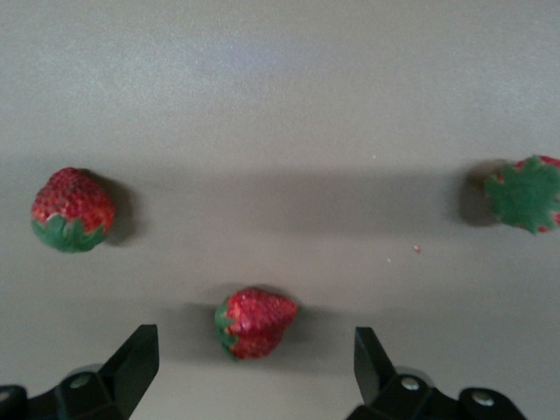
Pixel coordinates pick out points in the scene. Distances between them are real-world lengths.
(1) Between the point at (269, 273) and the point at (437, 265), what's the distance? No need to be exact.
Solution: 8 cm
(2) Estimate the camera's range to the point at (506, 318). No need to be exact.
Solution: 17 cm
(3) How far is the point at (390, 322) from me, looking through this camera? No need to be exact.
Solution: 18 cm
(4) Estimate the real-world distance between the point at (178, 182) and the point at (506, 318). No need to be exact.
Solution: 18 cm
(5) Depth reading at the point at (240, 232)? No need to be exact.
Solution: 17 cm
(6) Find the depth of the point at (178, 182). No need to be exact.
Solution: 16 cm
